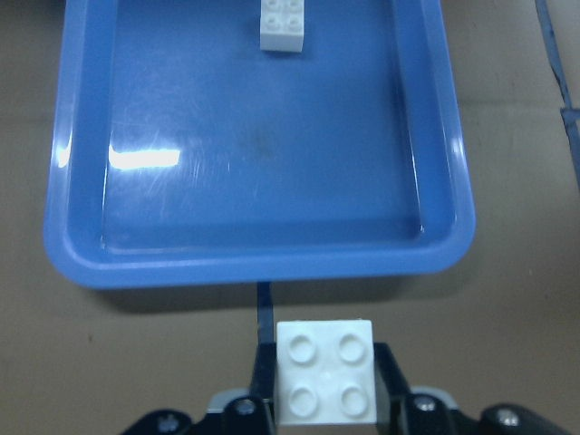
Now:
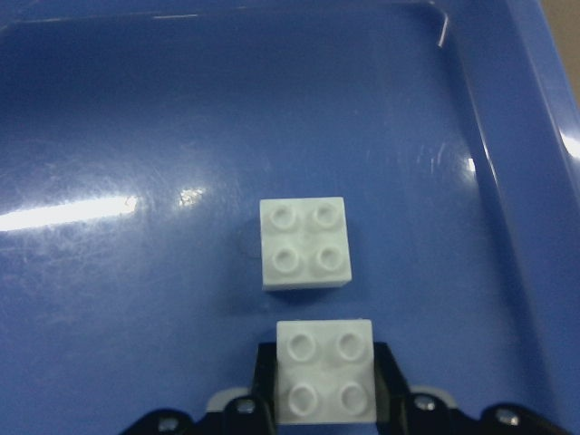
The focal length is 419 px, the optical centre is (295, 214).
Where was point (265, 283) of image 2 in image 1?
[261, 32]
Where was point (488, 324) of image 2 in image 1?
[378, 76]
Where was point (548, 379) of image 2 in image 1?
[406, 102]
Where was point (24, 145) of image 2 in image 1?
out of view
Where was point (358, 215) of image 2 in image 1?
[315, 20]
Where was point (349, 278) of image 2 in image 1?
[302, 34]
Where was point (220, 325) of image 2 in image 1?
[237, 63]
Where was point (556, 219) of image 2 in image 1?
[415, 18]
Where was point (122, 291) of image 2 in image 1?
[189, 44]
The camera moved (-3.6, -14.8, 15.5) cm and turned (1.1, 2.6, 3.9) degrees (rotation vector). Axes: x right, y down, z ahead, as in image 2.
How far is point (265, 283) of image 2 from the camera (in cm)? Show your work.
In image 1: (261, 32)
Lens distortion: small
Corrected for the turn = (261, 32) rotated by (-1.1, -2.6, -3.9) degrees = (230, 44)
Shift in y = 44 - 283 = -239 px
Pixels from centre = 44 - 214 = -170 px
Depth = (focal length · move down - pixels from centre · move ahead) / shift = (419 · (-14.8) - (-170) · 15.5) / (-239) = (-6201.2 - (-2635)) / (-239) = -3566.2 / (-239) = 14.9 cm
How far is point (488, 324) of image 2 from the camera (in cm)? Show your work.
In image 1: (378, 76)
Lens distortion: small
Corrected for the turn = (378, 76) rotated by (-1.1, -2.6, -3.9) degrees = (349, 81)
Shift in y = 81 - 324 = -243 px
Pixels from centre = 81 - 214 = -133 px
Depth = (focal length · move down - pixels from centre · move ahead) / shift = (419 · (-14.8) - (-133) · 15.5) / (-243) = (-6201.2 - (-2061.5)) / (-243) = -4139.7 / (-243) = 17.0 cm
